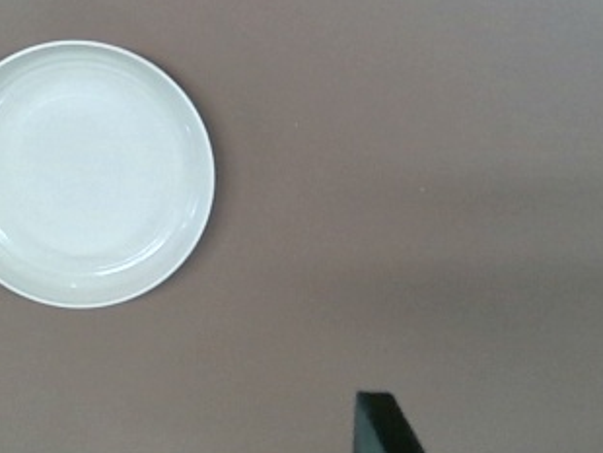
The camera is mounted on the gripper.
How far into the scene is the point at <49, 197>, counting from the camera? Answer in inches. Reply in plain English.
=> The point at <49, 197> has a depth from the camera of 21.4 inches.
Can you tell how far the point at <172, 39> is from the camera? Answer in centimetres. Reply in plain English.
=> In this image, the depth of the point at <172, 39> is roughly 52.9 centimetres.
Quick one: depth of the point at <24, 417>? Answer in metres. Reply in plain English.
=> The range from the camera to the point at <24, 417> is 0.595 metres.
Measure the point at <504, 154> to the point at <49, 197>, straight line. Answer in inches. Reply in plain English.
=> The vector from the point at <504, 154> to the point at <49, 197> has a length of 13.4 inches.
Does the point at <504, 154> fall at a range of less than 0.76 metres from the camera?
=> Yep
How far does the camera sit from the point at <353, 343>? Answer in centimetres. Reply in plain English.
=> Relative to the camera, the point at <353, 343> sits at a depth of 61.1 centimetres.
